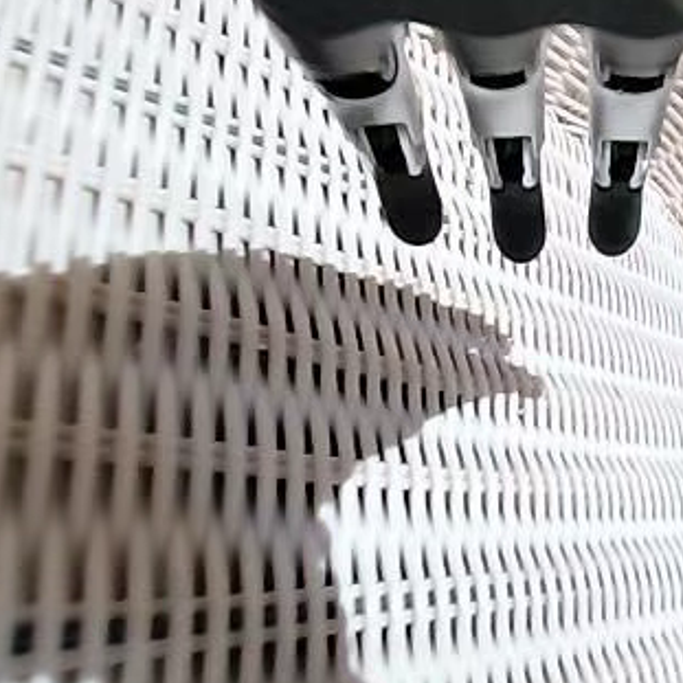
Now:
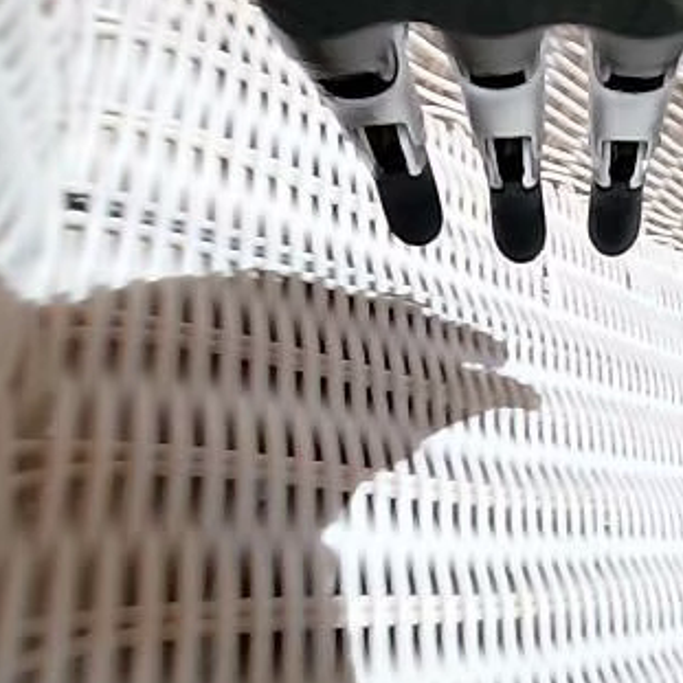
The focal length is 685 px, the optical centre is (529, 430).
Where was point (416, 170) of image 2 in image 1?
on the gripper
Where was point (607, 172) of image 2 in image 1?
on the gripper
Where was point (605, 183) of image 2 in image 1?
on the gripper
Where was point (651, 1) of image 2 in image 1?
on the gripper
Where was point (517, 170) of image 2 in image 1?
on the gripper
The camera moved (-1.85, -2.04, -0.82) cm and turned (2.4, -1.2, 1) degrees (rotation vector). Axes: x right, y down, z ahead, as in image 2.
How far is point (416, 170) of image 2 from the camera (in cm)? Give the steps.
In image 1: it moves with the camera, so can't triangulate
Estimated depth ~ 13.9 cm
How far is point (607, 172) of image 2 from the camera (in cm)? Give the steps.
In image 1: it moves with the camera, so can't triangulate
Estimated depth ~ 15.1 cm
